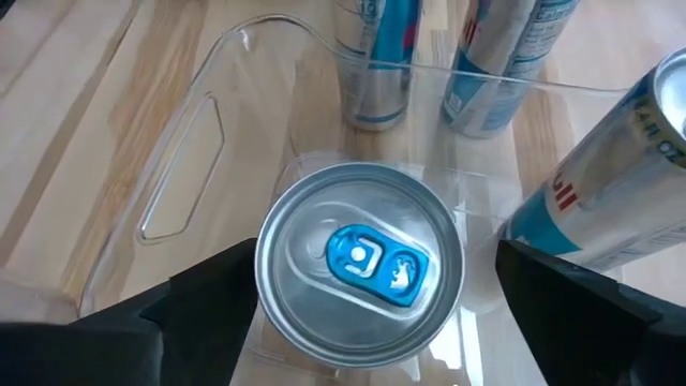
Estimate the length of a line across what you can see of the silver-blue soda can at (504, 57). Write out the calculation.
Physical span ≈ 4.9 cm
Edge pixels: (462, 34), (535, 75)
Apparent span = √((535 − 462)² + (75 − 34)²) = 84 px
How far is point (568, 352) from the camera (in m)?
0.076
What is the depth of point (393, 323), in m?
0.083
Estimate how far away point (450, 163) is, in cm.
25.4
